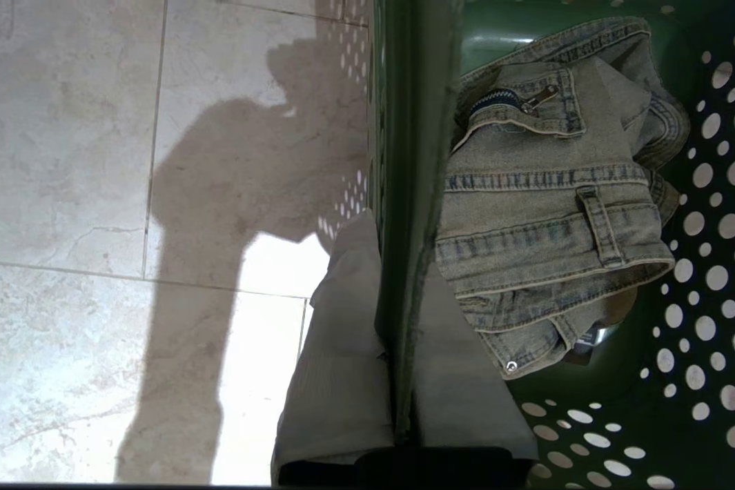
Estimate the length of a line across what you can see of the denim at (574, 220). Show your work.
Real size ≈ 22.7 cm
Endpoints: (505, 57), (617, 321)
Size in pixels = sqrt((617 - 505)^2 + (321 - 57)^2) = 287 px
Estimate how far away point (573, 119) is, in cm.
31.5
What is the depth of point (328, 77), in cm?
55.7
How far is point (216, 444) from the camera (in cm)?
61.1
